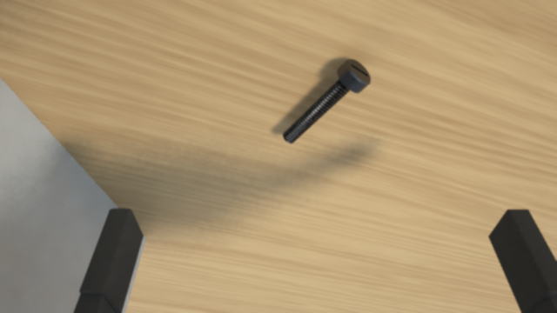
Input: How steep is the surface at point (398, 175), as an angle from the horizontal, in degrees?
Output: approximately 0°
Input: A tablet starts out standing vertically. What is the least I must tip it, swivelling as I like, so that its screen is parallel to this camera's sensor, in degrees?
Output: approximately 40°
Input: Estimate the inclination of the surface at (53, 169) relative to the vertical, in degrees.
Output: approximately 0°
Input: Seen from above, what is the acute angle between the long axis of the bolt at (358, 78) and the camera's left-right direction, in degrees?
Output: approximately 55°
